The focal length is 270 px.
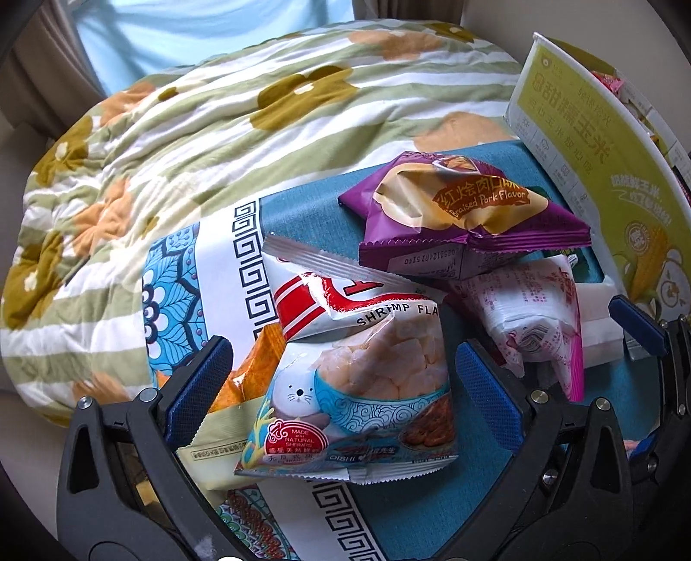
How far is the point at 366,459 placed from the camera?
0.323 ft

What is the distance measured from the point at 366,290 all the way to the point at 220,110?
70.7 centimetres

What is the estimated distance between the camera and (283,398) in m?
0.097

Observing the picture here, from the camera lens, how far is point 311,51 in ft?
2.075

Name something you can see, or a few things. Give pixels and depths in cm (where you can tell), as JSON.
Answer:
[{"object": "orange pack", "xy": [255, 367]}, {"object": "purple braised-pork pack", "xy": [467, 216], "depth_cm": 12.5}, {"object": "shrimp-flavor pack", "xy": [359, 389], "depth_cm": 9.5}, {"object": "floral quilt", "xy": [173, 151], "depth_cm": 55.4}, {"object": "teal patterned cloth", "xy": [432, 509]}]

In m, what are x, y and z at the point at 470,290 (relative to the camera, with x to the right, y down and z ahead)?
(0.075, 0.015, 0.146)

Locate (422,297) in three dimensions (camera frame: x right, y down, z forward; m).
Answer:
(0.035, 0.015, 0.117)

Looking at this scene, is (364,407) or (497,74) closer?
(364,407)

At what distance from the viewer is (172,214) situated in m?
0.475

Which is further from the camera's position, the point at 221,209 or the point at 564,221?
the point at 221,209

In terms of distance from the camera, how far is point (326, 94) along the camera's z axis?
0.545 m

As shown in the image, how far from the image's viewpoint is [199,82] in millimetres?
623

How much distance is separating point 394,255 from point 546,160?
23.9 cm

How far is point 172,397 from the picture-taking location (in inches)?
2.49

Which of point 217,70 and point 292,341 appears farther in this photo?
point 217,70

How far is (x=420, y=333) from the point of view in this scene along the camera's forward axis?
0.106 m

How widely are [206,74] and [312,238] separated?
87.6cm

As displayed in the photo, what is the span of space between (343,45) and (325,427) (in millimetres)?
922
